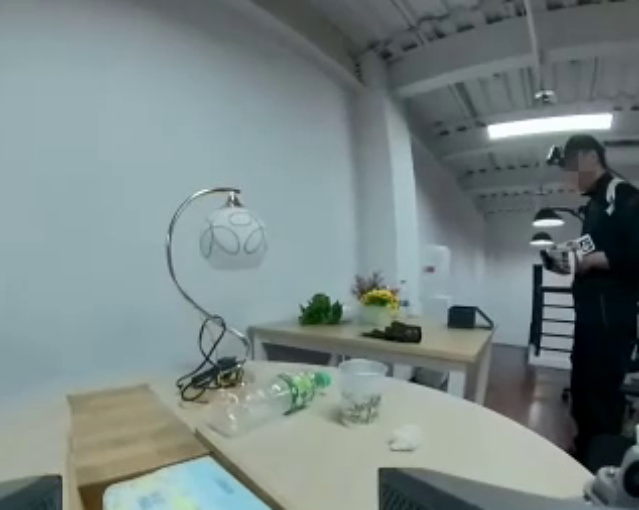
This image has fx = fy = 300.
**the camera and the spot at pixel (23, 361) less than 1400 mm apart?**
yes

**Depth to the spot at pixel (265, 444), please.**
33.9 cm

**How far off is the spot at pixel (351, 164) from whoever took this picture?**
253.8 cm

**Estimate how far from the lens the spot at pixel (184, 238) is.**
125.0 cm

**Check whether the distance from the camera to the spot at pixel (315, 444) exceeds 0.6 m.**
no

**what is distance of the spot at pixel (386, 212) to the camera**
253.0 cm

